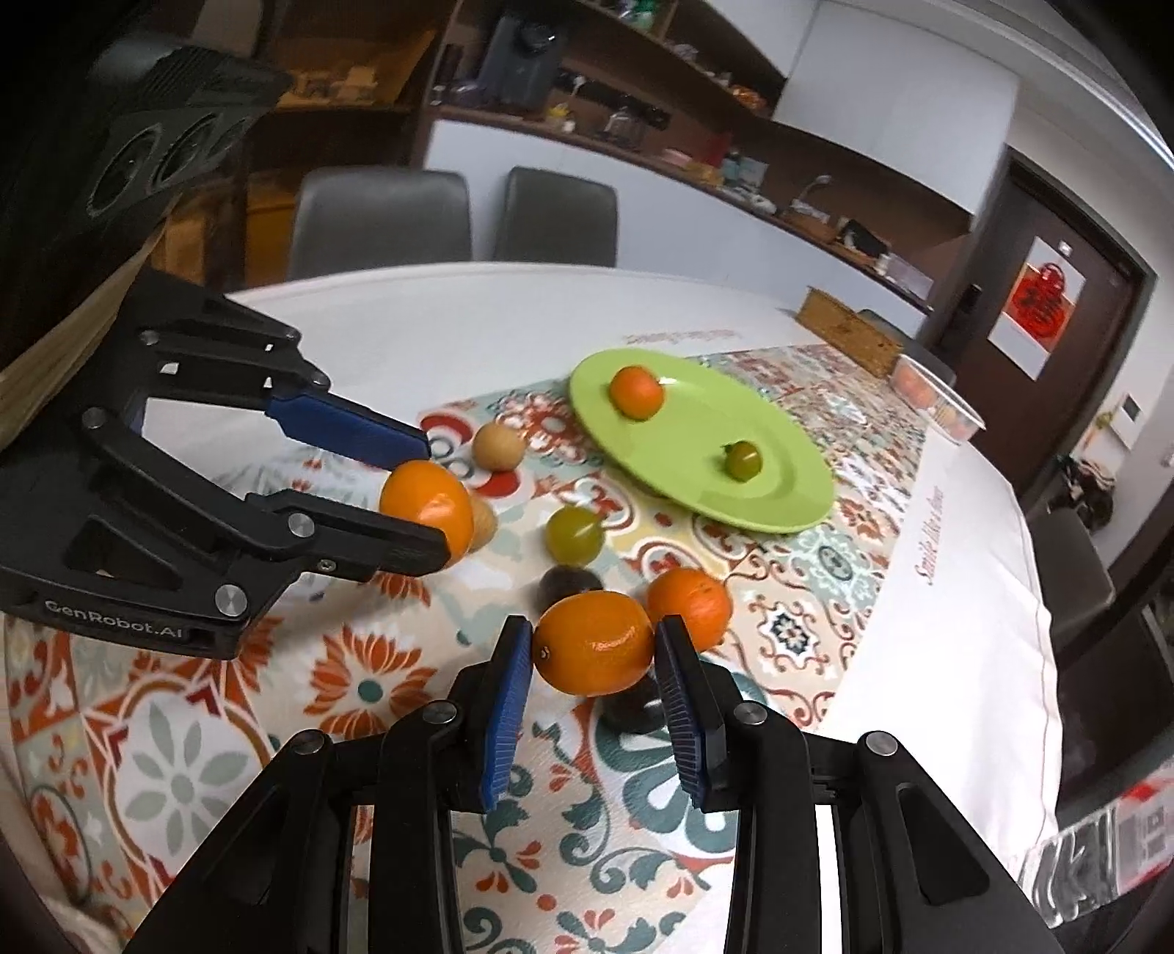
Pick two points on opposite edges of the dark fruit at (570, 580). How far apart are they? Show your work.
Actual size ≈ 2.5 cm
Endpoints: (537, 594), (593, 572)
Size in pixels = sqrt((593 - 537)^2 + (594 - 572)^2) = 60 px
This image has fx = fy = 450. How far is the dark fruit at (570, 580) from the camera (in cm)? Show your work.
Distance from the camera = focal length * actual size / size in pixels = 450 * 2.5 / 60 = 18.8 cm
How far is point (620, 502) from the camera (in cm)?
26.4
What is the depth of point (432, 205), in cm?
72.5
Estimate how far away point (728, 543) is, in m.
0.267
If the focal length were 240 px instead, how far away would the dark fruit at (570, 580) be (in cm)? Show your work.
Distance from the camera = focal length * actual size / size in pixels = 240 * 2.5 / 60 = 10.0 cm
